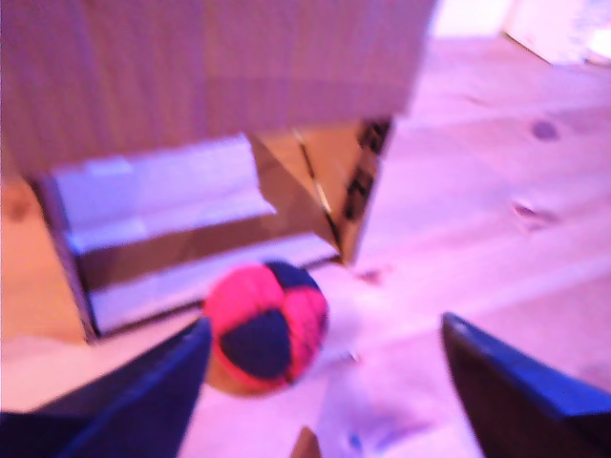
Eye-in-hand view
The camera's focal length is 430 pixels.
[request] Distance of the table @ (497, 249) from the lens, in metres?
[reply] 0.289
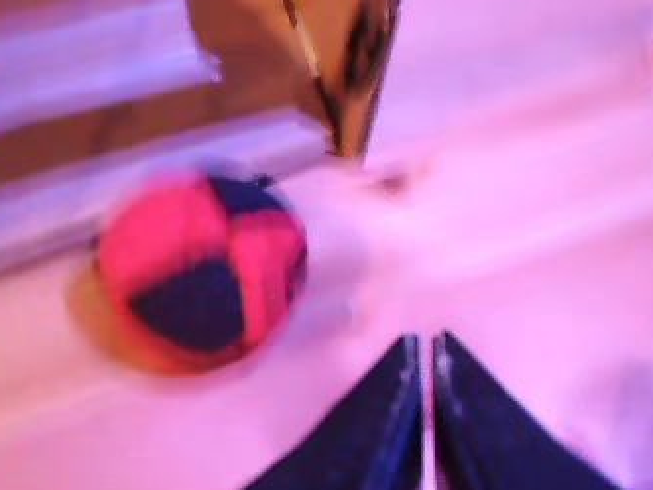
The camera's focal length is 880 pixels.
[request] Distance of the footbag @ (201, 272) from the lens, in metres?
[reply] 0.243
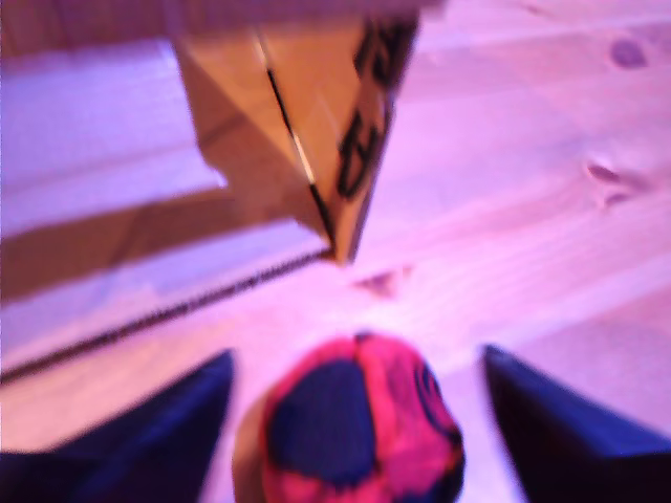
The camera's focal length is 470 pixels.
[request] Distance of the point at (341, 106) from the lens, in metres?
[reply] 0.147
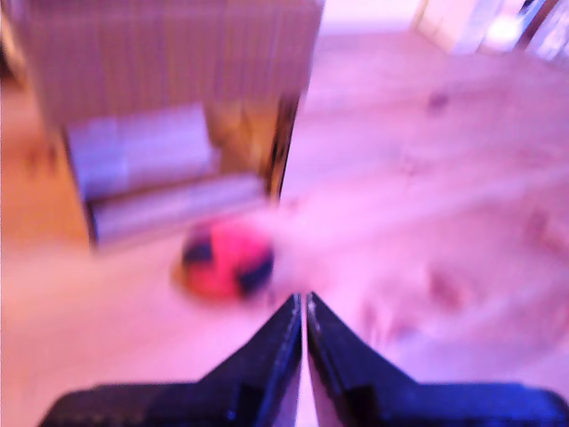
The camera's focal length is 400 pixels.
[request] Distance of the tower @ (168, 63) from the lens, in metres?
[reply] 0.214
